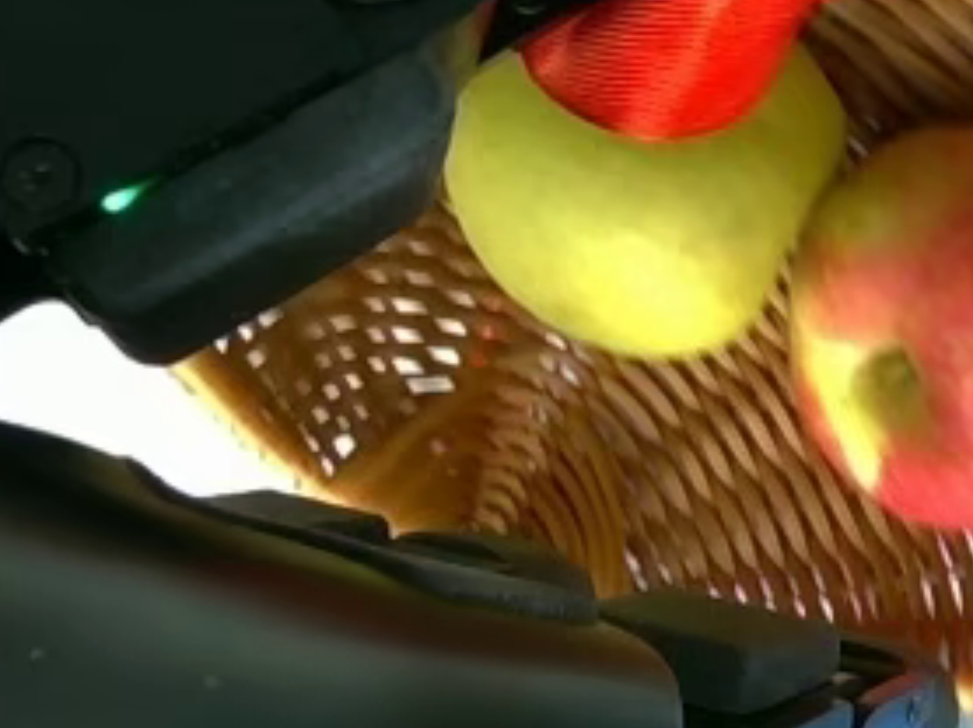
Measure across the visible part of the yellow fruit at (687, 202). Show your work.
Actual span ≈ 5.7 cm
Endpoints: (453, 211), (820, 198)
Span in the image = √((820 - 453)² + (211 - 198)²) = 367 px
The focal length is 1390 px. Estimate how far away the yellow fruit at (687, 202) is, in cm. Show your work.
Distance from the camera = focal length · actual span / span in the image = 1390 · 5.7 / 367 = 21.6 cm
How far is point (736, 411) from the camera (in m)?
0.256
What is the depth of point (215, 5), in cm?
7.7
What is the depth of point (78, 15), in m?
0.074
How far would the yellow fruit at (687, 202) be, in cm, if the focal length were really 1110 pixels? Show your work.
Distance from the camera = focal length · actual span / span in the image = 1110 · 5.7 / 367 = 17.2 cm
